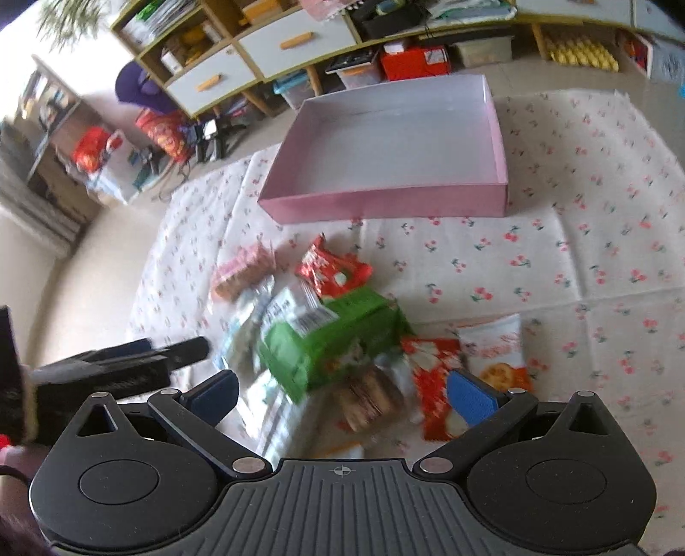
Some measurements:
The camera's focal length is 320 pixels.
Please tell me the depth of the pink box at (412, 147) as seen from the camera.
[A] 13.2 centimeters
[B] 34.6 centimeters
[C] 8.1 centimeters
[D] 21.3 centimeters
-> [B] 34.6 centimeters
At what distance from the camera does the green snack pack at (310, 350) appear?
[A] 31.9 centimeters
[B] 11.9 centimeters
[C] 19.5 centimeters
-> [C] 19.5 centimeters
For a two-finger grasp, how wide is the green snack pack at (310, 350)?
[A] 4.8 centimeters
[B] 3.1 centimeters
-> [A] 4.8 centimeters
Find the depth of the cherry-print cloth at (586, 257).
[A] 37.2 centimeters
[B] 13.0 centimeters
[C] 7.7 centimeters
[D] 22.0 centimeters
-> [D] 22.0 centimeters
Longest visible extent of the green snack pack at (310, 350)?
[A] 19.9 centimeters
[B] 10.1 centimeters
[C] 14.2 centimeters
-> [B] 10.1 centimeters
